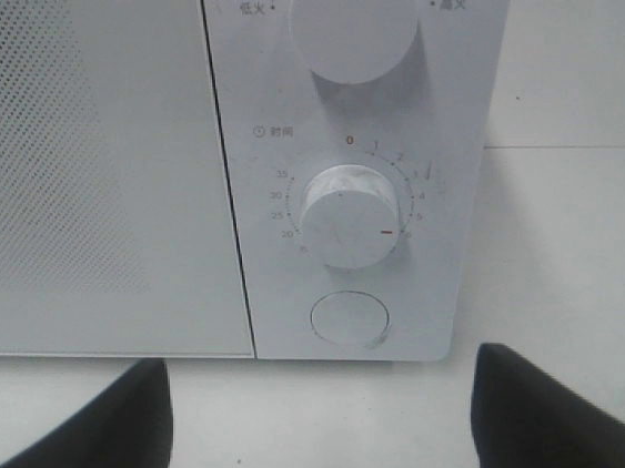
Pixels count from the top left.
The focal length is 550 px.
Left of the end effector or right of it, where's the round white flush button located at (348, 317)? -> right
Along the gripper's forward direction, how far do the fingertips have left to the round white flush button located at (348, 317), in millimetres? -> about 121 millimetres
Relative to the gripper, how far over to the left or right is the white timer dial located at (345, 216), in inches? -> right: 0.5 inches
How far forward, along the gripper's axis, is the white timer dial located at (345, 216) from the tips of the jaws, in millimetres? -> about 87 millimetres
